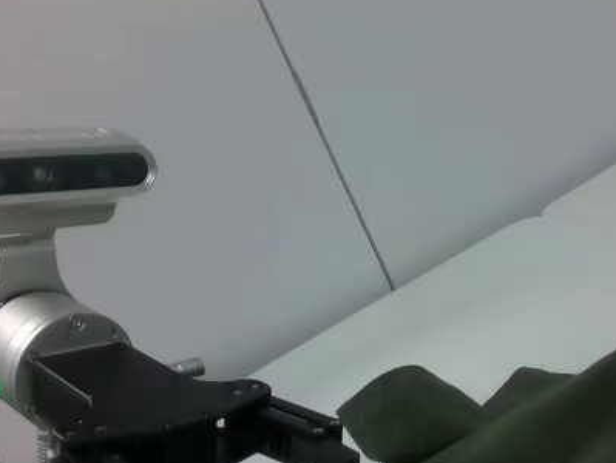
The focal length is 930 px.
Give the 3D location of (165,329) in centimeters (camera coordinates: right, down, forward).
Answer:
(-13.1, 9.1, 86.7)

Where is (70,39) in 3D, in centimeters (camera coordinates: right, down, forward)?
(-19.6, -15.8, 79.4)

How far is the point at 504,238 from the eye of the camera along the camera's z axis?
2.956ft

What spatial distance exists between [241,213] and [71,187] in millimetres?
447

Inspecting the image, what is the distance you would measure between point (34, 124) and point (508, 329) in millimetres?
424

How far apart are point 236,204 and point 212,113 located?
0.281 ft

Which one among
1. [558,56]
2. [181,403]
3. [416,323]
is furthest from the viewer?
[558,56]

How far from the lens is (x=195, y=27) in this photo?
2.703 ft

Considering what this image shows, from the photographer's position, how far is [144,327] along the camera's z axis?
0.860 m

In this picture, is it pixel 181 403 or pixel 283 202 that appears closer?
pixel 181 403

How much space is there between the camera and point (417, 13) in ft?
2.923

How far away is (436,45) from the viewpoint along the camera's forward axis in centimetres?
90.3

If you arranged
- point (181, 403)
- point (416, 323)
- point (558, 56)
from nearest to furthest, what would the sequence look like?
point (181, 403)
point (416, 323)
point (558, 56)

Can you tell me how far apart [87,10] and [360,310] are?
1.188ft

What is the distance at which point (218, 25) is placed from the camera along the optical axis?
2.723ft

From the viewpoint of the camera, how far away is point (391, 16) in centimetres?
88.2

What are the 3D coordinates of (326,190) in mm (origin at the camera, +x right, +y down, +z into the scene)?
(18, -39, 892)

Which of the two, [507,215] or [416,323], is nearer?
[416,323]

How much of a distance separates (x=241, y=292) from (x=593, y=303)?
34.0 cm

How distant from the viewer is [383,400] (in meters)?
0.628

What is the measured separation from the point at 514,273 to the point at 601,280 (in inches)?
4.09

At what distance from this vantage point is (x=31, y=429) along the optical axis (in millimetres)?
837

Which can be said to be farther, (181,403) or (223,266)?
(223,266)
